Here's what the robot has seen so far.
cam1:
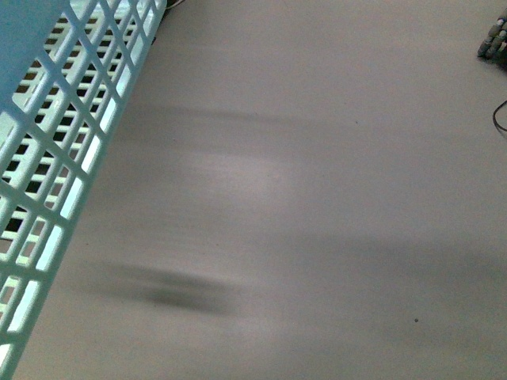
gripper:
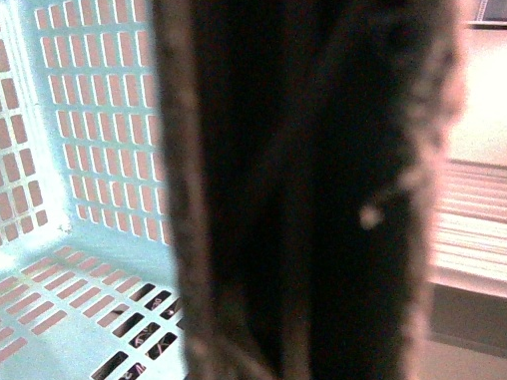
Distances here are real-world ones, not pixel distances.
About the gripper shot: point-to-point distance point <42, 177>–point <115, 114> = 97 mm
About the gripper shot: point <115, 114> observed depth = 282 mm
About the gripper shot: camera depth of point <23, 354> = 239 mm
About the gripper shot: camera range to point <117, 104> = 278 mm
